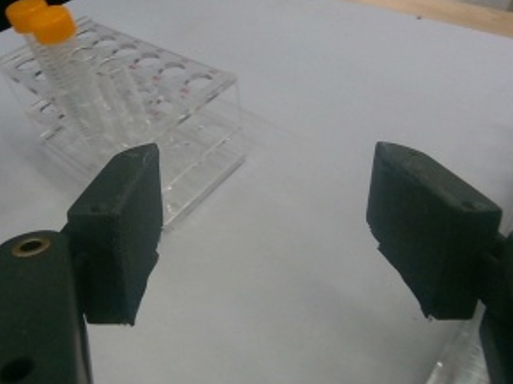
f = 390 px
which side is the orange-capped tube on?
left
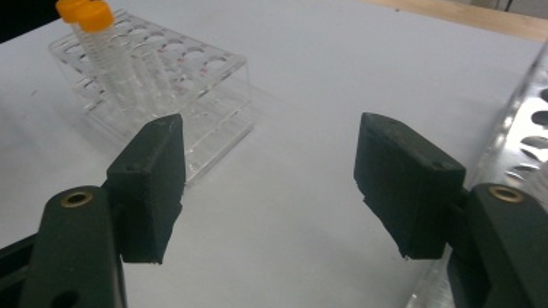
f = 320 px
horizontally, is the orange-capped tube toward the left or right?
left
